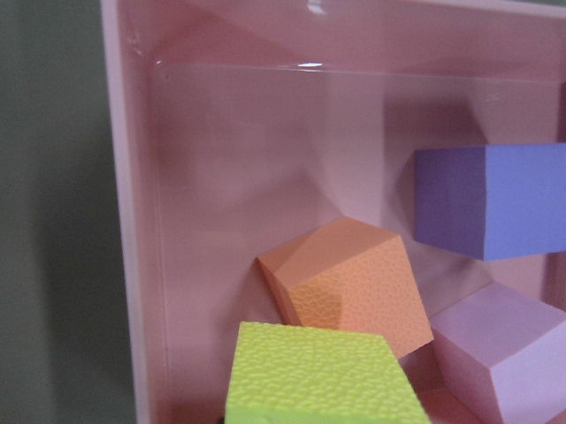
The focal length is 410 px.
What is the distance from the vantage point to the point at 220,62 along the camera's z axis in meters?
0.219

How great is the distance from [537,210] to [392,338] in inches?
4.19

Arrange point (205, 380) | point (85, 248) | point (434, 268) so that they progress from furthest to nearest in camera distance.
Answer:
point (434, 268), point (205, 380), point (85, 248)

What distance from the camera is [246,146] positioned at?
233 millimetres

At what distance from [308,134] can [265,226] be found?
60mm

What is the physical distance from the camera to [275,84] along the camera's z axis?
233 millimetres

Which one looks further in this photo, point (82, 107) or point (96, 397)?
point (96, 397)

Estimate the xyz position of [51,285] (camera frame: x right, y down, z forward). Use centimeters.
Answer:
(-12.1, 3.8, 21.5)

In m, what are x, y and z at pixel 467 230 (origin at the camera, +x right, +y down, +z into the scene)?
(0.102, 0.010, 0.227)

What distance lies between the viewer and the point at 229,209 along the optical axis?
23.6 centimetres

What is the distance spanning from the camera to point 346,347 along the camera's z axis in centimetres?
15.2

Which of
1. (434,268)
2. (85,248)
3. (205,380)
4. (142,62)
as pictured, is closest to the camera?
(142,62)

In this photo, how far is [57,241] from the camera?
213 millimetres

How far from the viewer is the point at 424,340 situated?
210 millimetres

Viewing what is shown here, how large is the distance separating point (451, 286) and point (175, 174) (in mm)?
202

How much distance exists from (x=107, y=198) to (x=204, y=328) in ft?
0.306

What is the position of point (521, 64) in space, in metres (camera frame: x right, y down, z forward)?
(0.138, -0.087, 0.236)

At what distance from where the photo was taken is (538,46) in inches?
7.90

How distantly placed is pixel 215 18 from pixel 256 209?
0.113m

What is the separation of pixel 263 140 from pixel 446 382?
0.714 ft

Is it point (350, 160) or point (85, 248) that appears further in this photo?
point (350, 160)

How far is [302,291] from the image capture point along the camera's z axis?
0.619ft

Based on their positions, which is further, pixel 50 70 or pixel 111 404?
pixel 111 404
